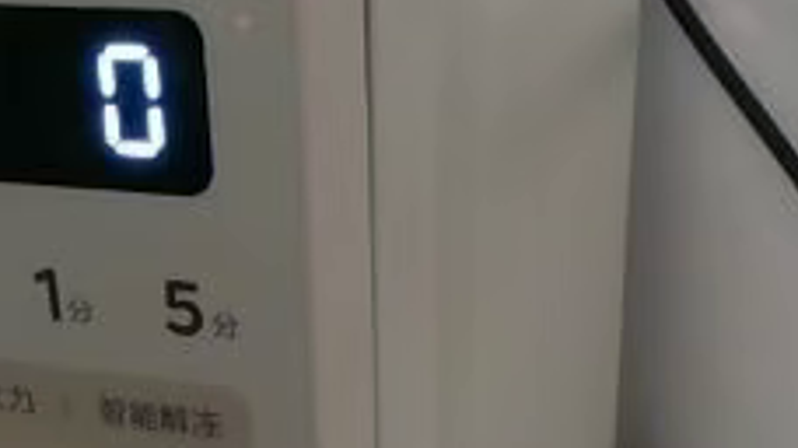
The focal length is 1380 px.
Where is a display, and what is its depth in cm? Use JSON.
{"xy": [40, 96], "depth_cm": 18.0}
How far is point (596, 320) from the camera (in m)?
0.424
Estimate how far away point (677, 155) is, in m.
0.463
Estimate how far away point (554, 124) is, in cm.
31.9
